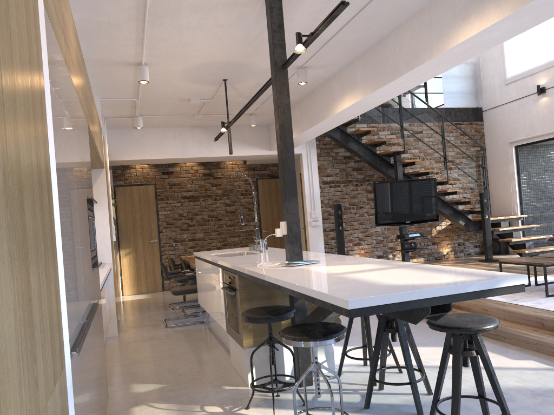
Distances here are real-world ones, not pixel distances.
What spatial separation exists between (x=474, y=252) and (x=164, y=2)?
26.1 ft

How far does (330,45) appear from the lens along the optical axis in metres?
4.65

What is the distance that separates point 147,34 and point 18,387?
373 cm

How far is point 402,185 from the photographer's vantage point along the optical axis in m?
7.97

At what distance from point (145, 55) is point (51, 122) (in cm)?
328

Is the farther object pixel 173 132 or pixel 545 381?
pixel 173 132

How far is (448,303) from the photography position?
1.91 meters

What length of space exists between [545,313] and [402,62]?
2.56 m

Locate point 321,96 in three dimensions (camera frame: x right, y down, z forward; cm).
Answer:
(56, -150, 608)

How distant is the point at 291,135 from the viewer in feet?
11.5

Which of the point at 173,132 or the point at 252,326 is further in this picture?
the point at 173,132

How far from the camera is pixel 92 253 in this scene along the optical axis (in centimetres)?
287

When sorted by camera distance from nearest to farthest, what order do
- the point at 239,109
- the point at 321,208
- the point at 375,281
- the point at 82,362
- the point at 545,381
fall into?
the point at 82,362, the point at 375,281, the point at 545,381, the point at 239,109, the point at 321,208

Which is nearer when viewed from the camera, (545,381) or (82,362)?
(82,362)

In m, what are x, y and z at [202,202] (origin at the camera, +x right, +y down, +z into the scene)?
(-1.50, -0.25, 9.69)

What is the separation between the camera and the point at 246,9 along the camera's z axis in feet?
12.2

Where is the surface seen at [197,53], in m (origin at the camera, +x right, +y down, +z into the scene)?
(-0.76, -1.54, 4.59)

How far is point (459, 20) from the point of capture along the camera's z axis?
3.56m

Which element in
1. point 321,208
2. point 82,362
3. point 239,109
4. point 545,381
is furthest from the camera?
point 321,208

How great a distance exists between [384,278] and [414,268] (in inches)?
13.6

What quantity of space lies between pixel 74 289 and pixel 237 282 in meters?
1.80

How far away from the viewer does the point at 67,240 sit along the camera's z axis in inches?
68.3

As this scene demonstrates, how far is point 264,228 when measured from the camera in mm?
10054
